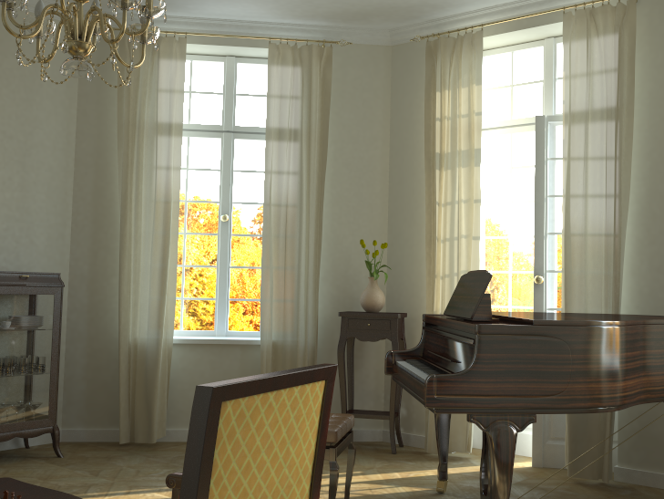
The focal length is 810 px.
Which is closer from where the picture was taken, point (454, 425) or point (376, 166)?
point (454, 425)

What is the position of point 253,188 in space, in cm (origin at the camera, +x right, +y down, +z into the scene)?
(-71, -55, 737)

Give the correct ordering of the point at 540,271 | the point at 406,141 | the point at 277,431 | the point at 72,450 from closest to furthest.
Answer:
the point at 277,431
the point at 540,271
the point at 72,450
the point at 406,141

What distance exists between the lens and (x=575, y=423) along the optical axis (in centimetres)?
559

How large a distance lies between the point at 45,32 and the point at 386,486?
3.54 meters

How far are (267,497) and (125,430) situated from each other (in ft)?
15.8

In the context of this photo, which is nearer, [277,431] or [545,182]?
[277,431]

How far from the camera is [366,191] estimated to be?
7.12 metres

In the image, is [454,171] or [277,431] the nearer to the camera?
[277,431]

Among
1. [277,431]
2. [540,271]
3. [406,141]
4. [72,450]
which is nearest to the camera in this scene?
[277,431]

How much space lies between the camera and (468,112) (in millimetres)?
6417

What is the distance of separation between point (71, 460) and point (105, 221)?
6.48 feet

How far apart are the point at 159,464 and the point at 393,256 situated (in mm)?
2561

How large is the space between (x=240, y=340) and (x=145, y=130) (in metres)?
1.94

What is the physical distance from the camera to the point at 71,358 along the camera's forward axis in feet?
22.6

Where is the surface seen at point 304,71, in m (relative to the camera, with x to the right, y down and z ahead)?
(-0.23, -1.53, 6.94)

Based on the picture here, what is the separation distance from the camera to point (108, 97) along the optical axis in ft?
23.0

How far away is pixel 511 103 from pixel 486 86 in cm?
31

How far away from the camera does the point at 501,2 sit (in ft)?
20.7

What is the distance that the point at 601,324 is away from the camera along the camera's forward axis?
398cm

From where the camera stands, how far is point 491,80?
6856mm

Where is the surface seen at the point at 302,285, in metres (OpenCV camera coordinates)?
(-0.24, 0.30, 6.85)

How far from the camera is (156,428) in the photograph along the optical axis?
6.64 metres
